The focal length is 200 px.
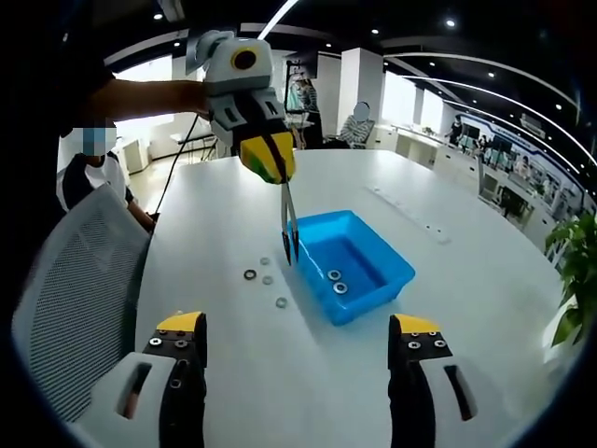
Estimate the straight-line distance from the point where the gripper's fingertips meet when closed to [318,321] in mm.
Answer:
110

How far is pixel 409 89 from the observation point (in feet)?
12.706

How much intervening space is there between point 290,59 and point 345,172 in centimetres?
175.4

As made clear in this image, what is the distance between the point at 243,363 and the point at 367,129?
252.7cm

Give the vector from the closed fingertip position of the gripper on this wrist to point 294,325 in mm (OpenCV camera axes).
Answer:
(-11, 54, 90)

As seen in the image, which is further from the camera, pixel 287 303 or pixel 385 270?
pixel 385 270

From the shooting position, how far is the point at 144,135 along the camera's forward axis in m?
2.897

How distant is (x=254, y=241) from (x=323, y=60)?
4864 millimetres

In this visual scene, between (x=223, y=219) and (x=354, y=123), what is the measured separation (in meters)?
2.390

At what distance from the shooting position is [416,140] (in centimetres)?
263.7

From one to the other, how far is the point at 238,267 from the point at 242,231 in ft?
0.302

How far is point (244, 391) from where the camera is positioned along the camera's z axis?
0.142 metres

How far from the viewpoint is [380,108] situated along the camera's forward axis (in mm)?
3770

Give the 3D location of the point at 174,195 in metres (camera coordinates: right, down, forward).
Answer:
(-0.361, -0.094, 0.482)

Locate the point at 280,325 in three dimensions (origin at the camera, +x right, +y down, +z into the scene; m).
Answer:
(-0.024, 0.116, 0.214)

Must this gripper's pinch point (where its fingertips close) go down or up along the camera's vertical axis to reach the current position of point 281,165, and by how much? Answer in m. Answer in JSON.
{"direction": "up", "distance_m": 0.115}

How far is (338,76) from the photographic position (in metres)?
3.535

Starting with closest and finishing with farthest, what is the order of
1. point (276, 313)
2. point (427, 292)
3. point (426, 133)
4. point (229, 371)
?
point (229, 371), point (276, 313), point (427, 292), point (426, 133)

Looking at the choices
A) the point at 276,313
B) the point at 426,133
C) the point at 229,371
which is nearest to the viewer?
the point at 229,371

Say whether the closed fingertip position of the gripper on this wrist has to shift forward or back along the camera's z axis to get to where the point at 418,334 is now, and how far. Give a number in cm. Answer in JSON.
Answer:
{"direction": "back", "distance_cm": 2.6}

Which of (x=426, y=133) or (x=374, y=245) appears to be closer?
(x=374, y=245)

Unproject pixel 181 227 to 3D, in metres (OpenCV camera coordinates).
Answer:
(-0.249, -0.001, 0.361)

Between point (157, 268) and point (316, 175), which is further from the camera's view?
point (316, 175)

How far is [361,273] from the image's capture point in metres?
0.285

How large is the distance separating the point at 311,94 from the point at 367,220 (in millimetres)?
2591

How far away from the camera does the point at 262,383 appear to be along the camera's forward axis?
6.02 inches

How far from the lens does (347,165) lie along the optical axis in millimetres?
737
